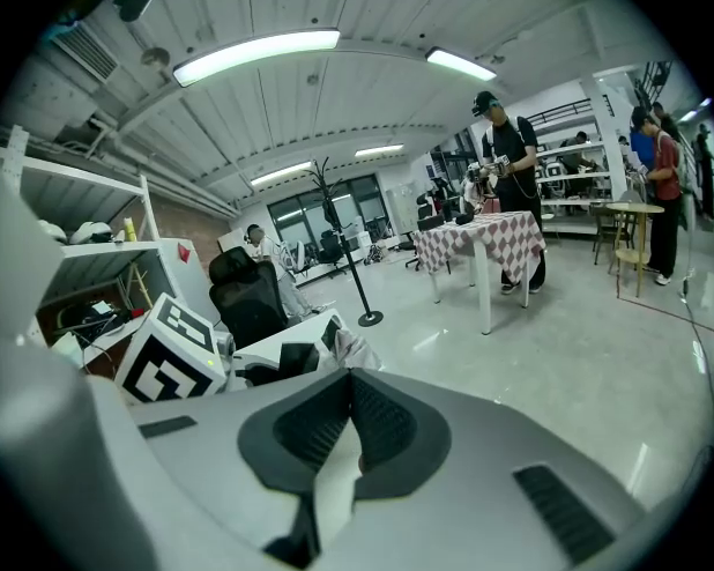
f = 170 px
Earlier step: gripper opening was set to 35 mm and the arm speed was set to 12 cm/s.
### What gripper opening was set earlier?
The gripper opening was set to 35 mm.

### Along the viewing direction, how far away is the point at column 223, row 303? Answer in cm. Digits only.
102

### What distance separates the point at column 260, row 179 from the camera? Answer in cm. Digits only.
272

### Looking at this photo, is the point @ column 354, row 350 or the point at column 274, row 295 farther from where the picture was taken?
point at column 274, row 295

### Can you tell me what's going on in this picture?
A wide, curved view over a gripper shows a busy indoor workspace where a person in dark clothes and a cap stands at a table holding something, with other people around the room.

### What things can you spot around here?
I can see a gripper, a white box with black square markings, an office chair, a black coat stand, shelves, tables and several people.

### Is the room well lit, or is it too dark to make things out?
It is well lit, with bright light strips on the ceiling, though the corners of the picture are black.

